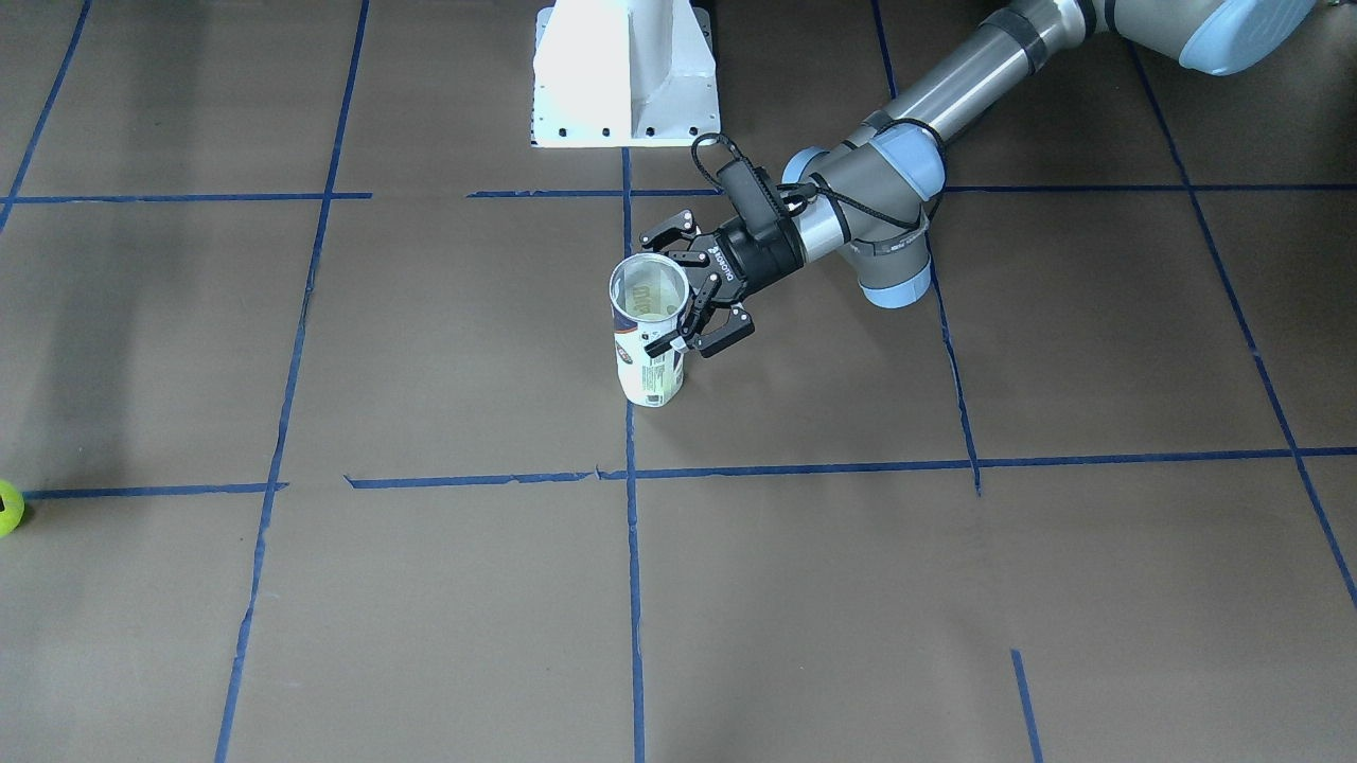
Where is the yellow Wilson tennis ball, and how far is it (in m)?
(642, 296), 0.765 m
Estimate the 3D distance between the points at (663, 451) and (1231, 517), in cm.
65.9
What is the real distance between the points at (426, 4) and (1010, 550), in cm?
112.4
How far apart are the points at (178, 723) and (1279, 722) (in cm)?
110.5
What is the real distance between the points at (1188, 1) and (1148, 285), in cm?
39.1
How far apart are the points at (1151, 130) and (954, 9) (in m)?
0.357
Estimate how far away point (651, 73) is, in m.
1.016
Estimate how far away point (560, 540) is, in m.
0.803
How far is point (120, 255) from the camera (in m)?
0.924
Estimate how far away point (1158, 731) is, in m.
0.750
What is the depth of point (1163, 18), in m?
0.716
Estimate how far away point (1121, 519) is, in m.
0.842
